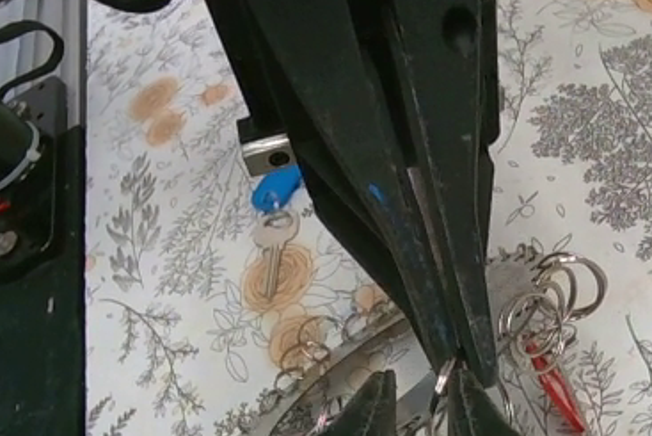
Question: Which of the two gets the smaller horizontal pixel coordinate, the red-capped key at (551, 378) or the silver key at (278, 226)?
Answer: The silver key.

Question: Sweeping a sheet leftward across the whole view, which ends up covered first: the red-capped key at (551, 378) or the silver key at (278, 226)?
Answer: The red-capped key.

